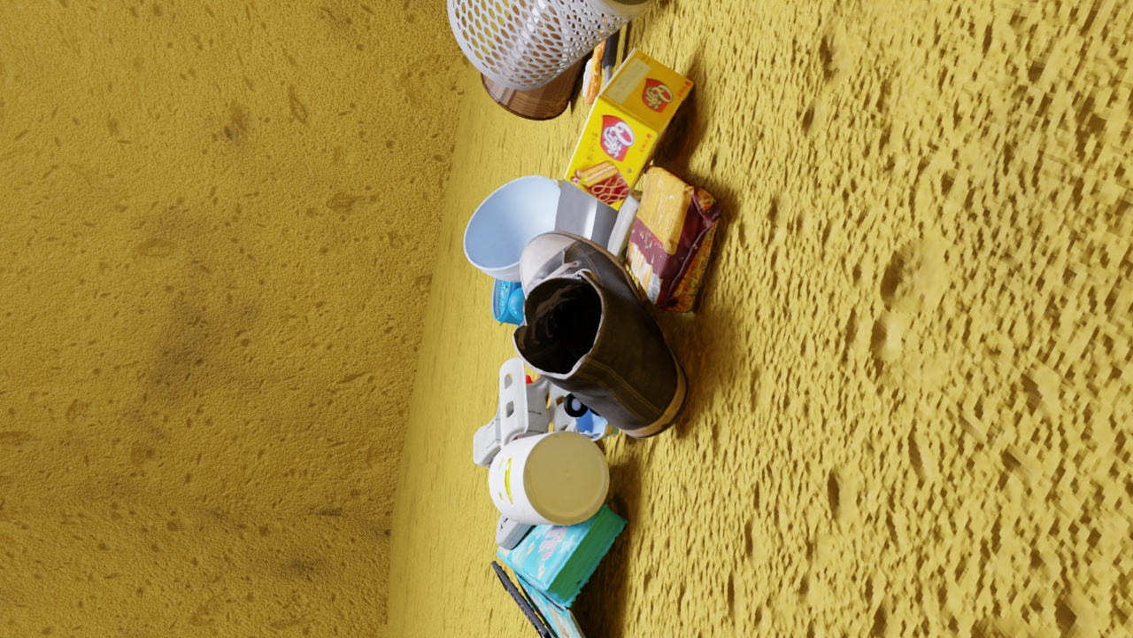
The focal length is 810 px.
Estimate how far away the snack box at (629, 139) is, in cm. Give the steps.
Opposite edges: (661, 63), (586, 191)
Real size parallel to the image plane ~ 13.0 cm
Size in the image = sqrt((661 - 586)**2 + (191 - 63)**2) = 148 px
Distance from the camera = focal length * real size / size in the image = 810 * 13.0 / 148 = 71.1 cm
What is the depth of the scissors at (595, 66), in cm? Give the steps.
Opposite edges: (602, 38), (591, 104)
Real size parallel to the image plane ~ 8.3 cm
Size in the image = sqrt((602 - 591)**2 + (104 - 38)**2) = 67 px
Distance from the camera = focal length * real size / size in the image = 810 * 8.3 / 67 = 100.3 cm
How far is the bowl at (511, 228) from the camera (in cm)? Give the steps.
Opposite edges: (544, 176), (481, 271)
Real size parallel to the image plane ~ 14.8 cm
Size in the image = sqrt((544 - 481)**2 + (271 - 176)**2) = 114 px
Distance from the camera = focal length * real size / size in the image = 810 * 14.8 / 114 = 105.2 cm
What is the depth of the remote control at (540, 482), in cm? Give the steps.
Opposite edges: (514, 440), (514, 548)
Real size parallel to the image plane ~ 11.3 cm
Size in the image = 548 - 440 = 108 px
Distance from the camera = focal length * real size / size in the image = 810 * 11.3 / 108 = 84.8 cm
